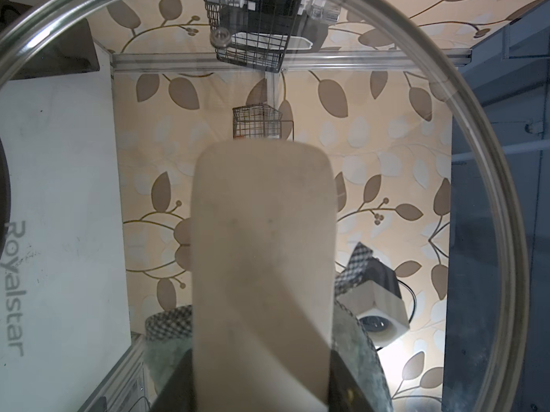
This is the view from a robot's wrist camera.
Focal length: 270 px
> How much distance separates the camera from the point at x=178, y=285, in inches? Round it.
Maybe 31 inches.
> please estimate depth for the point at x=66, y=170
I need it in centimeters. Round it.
48 centimeters from the camera.
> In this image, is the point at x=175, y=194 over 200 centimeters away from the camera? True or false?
false
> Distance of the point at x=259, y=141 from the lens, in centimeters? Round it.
8 centimeters from the camera.
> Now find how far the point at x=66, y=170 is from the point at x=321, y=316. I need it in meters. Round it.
0.58 meters
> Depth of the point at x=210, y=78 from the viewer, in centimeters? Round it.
I'd estimate 74 centimeters.
